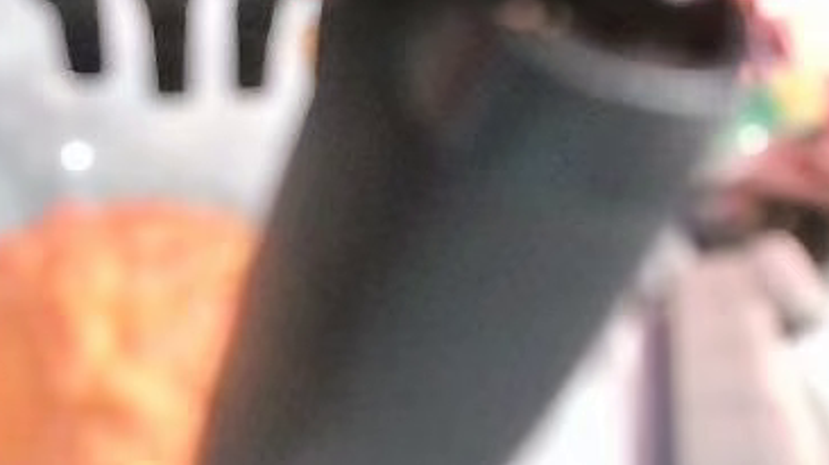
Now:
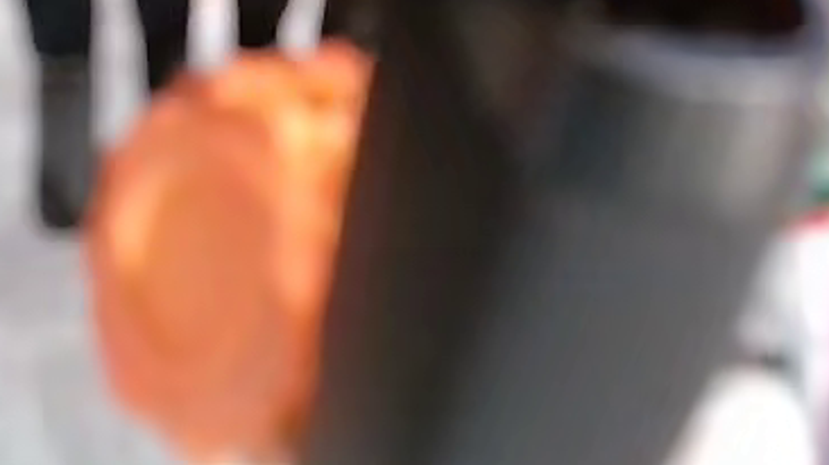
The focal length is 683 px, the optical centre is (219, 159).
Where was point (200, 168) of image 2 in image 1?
[60, 228]
